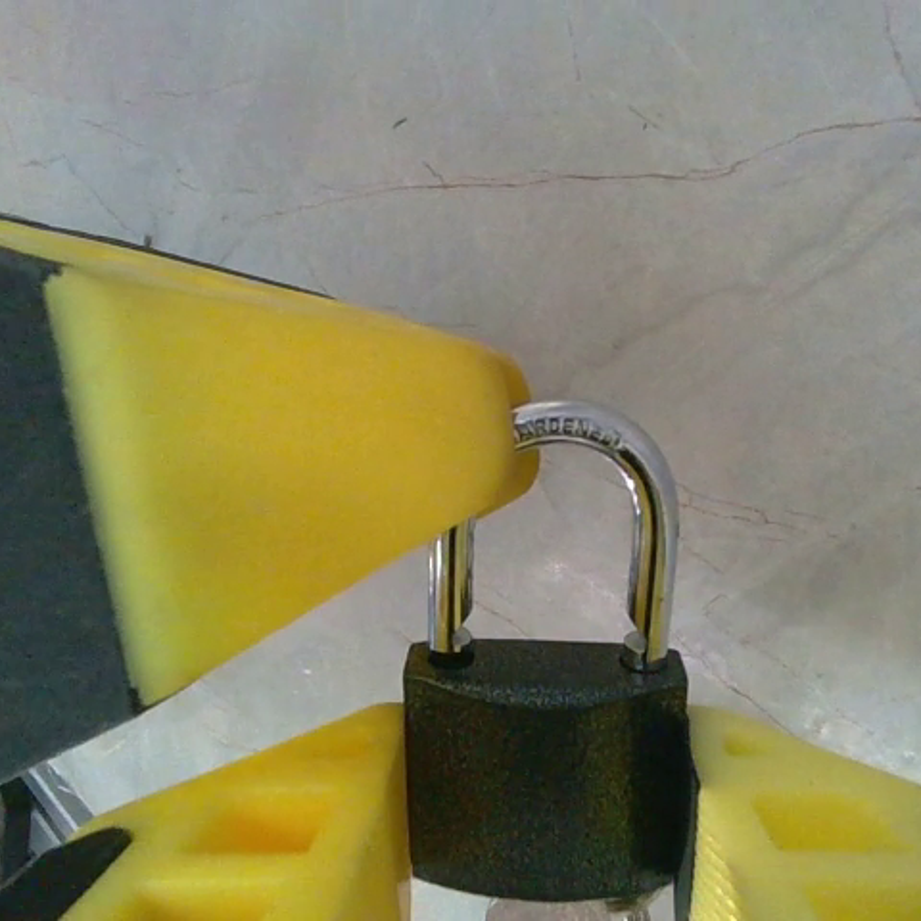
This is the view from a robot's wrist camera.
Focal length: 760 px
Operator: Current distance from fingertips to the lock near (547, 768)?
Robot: 1.5 cm
